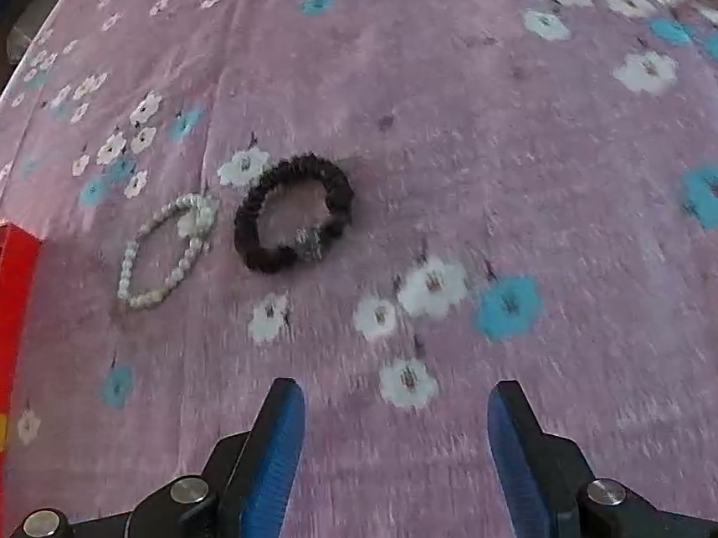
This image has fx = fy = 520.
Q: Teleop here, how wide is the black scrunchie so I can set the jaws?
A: about 0.058 metres
